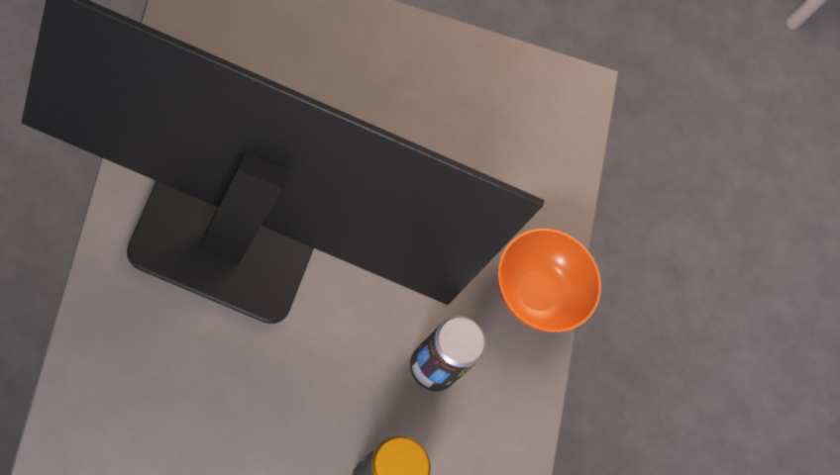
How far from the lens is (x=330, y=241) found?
2211 millimetres

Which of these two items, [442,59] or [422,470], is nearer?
[422,470]

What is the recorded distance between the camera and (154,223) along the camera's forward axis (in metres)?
2.287

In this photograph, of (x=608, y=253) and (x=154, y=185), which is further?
(x=608, y=253)

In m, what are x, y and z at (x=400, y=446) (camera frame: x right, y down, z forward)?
(-0.023, 0.252, 2.171)

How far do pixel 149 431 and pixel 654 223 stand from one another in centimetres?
149.2

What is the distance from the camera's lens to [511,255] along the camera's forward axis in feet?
7.871

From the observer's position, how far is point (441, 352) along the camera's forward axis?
87.28 inches

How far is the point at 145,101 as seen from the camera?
2.033m

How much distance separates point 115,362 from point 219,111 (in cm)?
40.1

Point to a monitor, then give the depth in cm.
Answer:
(258, 170), 205.6 cm

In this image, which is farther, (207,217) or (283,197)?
(207,217)

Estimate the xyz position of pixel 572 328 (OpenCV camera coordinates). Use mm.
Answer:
(198, 118, 2357)

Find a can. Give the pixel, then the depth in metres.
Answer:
[448, 353], 2.217 metres

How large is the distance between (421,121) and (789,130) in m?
1.372

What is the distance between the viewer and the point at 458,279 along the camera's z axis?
7.182 ft

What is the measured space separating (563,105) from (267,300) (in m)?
0.527

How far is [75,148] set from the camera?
3.174 meters

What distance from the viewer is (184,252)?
2285 mm
